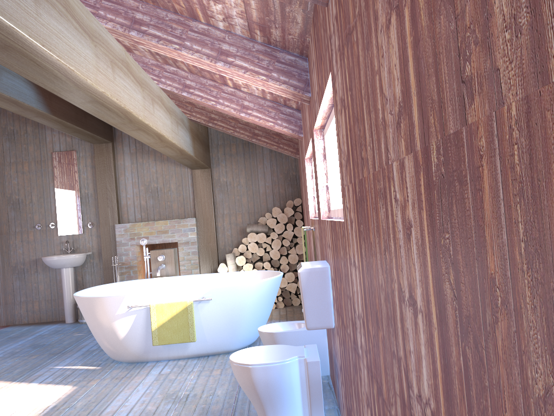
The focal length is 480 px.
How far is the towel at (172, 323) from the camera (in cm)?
411.6
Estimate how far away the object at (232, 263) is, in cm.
641.1
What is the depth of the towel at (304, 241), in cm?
423.9
